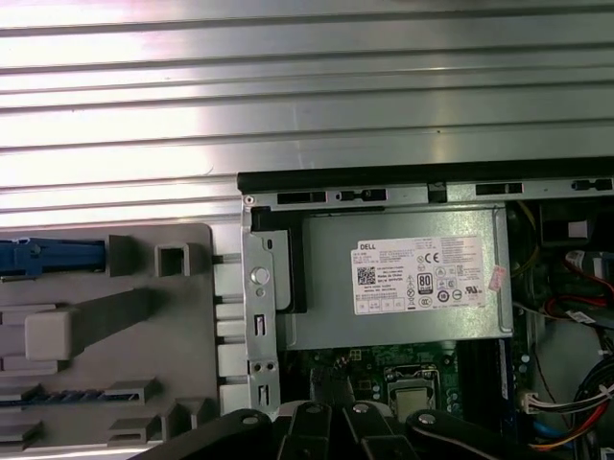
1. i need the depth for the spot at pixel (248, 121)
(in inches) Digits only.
14.9
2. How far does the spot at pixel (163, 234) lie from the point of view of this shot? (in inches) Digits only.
14.5
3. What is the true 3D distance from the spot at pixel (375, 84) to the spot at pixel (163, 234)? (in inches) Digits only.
10.2
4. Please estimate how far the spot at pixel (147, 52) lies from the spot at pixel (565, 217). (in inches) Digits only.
15.4
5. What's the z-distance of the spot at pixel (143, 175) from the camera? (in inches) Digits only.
14.7
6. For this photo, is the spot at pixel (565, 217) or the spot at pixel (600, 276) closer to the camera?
spot at pixel (565, 217)
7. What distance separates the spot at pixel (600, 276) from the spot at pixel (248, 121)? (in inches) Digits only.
13.2
